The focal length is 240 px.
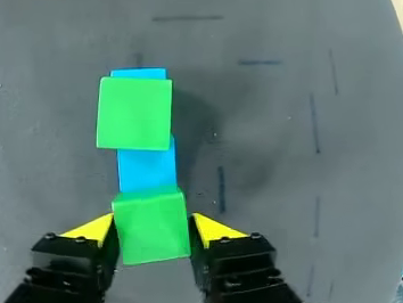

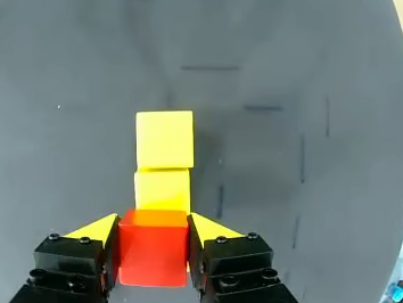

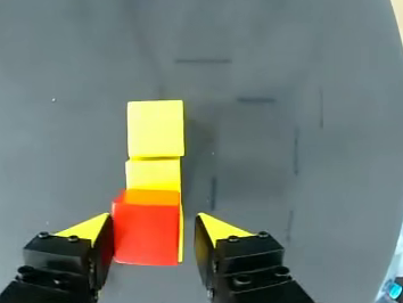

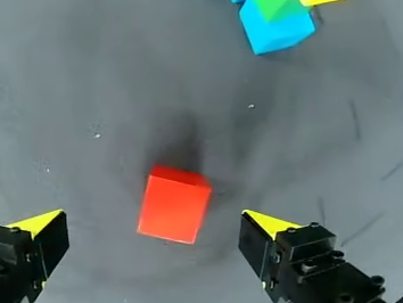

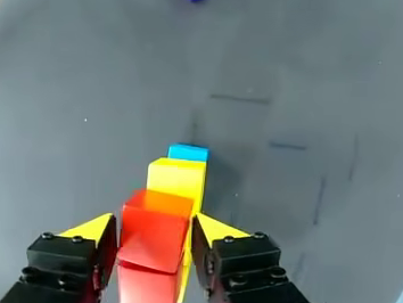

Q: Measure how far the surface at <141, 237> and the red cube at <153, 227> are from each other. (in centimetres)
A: 0.8
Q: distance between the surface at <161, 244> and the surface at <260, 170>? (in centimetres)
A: 13.4
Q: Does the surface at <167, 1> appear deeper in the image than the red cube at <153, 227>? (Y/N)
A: Y.
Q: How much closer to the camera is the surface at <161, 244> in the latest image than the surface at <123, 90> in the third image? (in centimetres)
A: 10.7
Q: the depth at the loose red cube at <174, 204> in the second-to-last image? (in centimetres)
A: 11.0
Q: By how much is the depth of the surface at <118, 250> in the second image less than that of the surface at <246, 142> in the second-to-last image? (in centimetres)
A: 4.9
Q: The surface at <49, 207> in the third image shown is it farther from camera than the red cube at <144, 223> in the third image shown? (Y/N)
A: Y.
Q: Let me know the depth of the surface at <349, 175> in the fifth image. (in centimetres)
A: 20.6
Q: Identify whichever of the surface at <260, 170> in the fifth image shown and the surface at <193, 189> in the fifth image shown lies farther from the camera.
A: surface at <260, 170> in the fifth image shown
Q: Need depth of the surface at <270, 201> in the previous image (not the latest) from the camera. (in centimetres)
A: 14.8
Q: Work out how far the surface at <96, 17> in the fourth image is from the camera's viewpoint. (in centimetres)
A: 12.2
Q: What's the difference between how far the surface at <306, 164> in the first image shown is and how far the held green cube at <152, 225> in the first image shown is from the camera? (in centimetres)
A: 8.3
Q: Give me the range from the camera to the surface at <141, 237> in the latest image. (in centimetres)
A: 10.0
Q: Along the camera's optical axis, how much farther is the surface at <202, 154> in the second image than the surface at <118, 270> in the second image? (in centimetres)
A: 12.5
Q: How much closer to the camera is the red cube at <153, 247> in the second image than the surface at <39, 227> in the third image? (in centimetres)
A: 11.4
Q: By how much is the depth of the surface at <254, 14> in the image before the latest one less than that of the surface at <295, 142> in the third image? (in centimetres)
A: 11.4
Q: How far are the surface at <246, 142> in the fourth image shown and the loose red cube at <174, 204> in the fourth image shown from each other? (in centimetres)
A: 5.8
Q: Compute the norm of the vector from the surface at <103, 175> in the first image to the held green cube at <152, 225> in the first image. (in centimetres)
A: 7.1
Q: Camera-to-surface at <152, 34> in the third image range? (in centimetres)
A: 20.6
